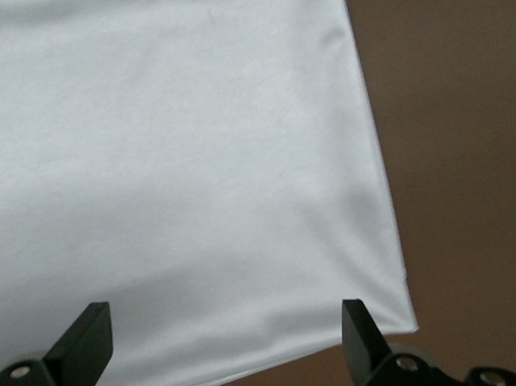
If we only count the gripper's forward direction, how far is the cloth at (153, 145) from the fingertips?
Still 15.4 cm.
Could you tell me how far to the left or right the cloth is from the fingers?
Close to 6.7 cm to the left.
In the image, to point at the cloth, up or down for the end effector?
Nudge it up.
